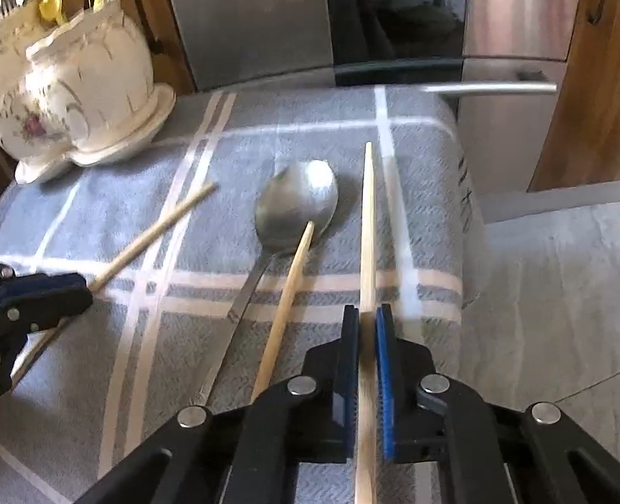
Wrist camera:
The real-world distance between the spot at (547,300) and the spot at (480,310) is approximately 6.3 inches.
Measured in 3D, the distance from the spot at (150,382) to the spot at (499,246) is 30.1 inches.
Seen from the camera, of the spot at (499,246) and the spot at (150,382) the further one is the spot at (499,246).
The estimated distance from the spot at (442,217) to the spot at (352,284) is 2.2 inches.
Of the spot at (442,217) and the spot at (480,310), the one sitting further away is the spot at (480,310).
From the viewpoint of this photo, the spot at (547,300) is 24.4 inches away.
